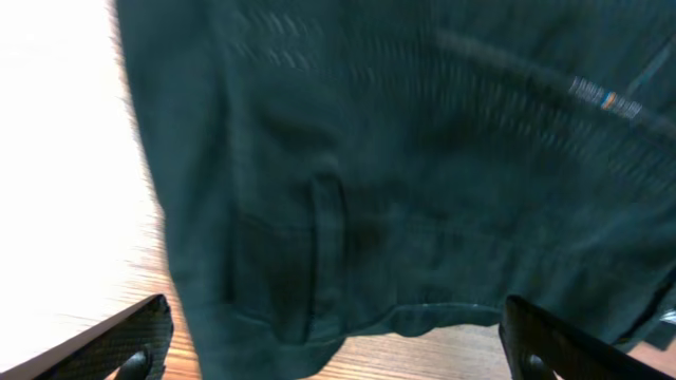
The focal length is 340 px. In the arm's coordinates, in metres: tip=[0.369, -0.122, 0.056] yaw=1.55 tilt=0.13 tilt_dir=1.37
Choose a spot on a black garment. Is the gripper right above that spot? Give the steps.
Black garment: at (412, 162)
Going straight down, the gripper lands at: (318, 198)
Gap right in the picture ≈ 0.042 m
Gap up in the picture ≈ 0.016 m
Picture right, in the arm's axes = (cos(yaw), sin(yaw)) = (cos(1.55), sin(1.55)) = (0.021, 1.000)
Picture up, in the arm's axes = (-sin(yaw), cos(yaw)) = (-1.000, 0.021)
Move = gap right × picture right + gap up × picture up = 0.042 × (0.021, 1.000) + 0.016 × (-1.000, 0.021) = (-0.015, 0.042) m
New position = tip + move = (0.369, -0.122) + (-0.015, 0.042) = (0.354, -0.080) m
Length of the move = √((-0.015)² + 0.042²) = 0.045 m
Lined up (within 0.02 m)? 0.045 ≥ 0.02, so no
